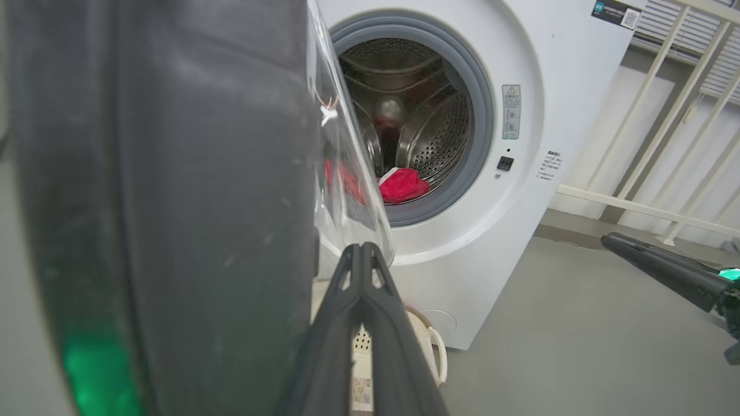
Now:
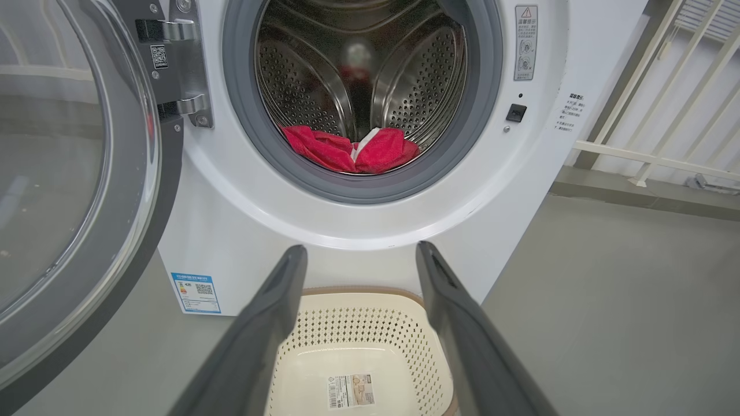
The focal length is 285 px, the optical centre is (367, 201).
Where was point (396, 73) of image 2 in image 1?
[420, 125]
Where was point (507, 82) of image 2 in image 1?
[497, 140]
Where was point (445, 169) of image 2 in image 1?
[447, 203]
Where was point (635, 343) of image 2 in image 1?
[637, 396]
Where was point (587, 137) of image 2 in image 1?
[613, 193]
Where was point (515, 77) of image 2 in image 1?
[504, 136]
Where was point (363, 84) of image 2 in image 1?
[392, 131]
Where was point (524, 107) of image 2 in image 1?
[511, 159]
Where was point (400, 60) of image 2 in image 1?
[424, 114]
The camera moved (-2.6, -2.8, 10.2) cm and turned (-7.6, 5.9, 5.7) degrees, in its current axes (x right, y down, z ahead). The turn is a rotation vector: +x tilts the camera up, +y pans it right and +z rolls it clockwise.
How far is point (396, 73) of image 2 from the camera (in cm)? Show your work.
Same point in image 1: (420, 125)
Lens distortion: small
Corrected for the turn = (420, 125) rotated by (7.6, -5.9, -5.7) degrees = (382, 80)
Parallax in x = 382 - 396 = -14 px
Pixels from centre = 382 - 367 = 15 px
Depth = (focal length × move right - pixels from centre × move ahead) / parallax = (285 × (-2.6) - 15 × 10.2) / (-14) = (-741 - 153) / (-14) = -894 / (-14) = 63.9 cm
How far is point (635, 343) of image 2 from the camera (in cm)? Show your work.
Same point in image 1: (637, 396)
Lens distortion: too large to triangulate
Depth ≈ 61.7 cm
